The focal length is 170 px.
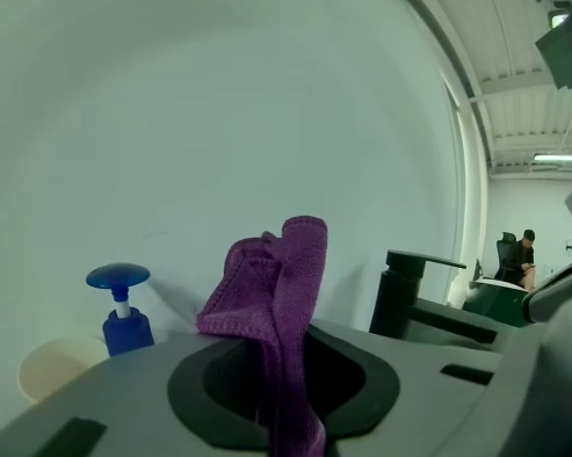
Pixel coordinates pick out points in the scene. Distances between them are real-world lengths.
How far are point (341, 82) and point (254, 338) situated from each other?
304 mm

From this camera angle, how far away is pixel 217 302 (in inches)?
3.41

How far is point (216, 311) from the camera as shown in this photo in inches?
3.29

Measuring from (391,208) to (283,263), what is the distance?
0.880ft

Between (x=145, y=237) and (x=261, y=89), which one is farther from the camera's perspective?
(x=261, y=89)

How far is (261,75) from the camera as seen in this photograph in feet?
0.48

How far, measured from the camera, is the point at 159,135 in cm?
10.8

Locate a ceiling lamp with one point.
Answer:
[564, 158]

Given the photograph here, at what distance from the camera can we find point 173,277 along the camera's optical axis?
0.409 ft

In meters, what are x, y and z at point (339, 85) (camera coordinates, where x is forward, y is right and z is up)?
(0.201, 0.077, 0.198)

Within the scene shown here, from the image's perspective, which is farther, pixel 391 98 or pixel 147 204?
pixel 391 98

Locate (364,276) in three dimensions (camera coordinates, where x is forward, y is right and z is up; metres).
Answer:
(0.253, 0.121, -0.073)

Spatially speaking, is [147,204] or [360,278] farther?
[360,278]

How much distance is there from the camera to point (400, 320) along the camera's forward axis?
17.6 cm

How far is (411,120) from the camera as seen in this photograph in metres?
0.31

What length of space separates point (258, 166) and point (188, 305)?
141 mm

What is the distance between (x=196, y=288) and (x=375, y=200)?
0.865ft

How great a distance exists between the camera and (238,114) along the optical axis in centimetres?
14.0
